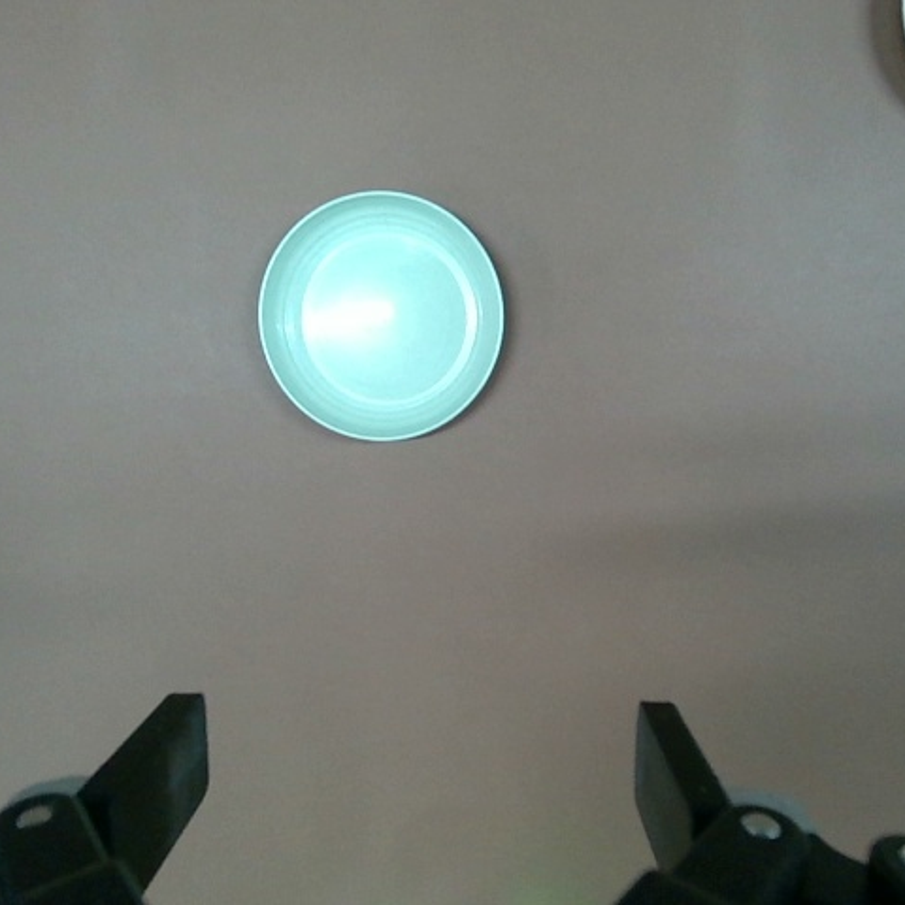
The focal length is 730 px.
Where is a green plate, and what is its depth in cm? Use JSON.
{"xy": [379, 312], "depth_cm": 61.3}
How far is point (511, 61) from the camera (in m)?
0.588
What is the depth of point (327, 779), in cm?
67.6
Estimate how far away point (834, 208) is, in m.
0.596
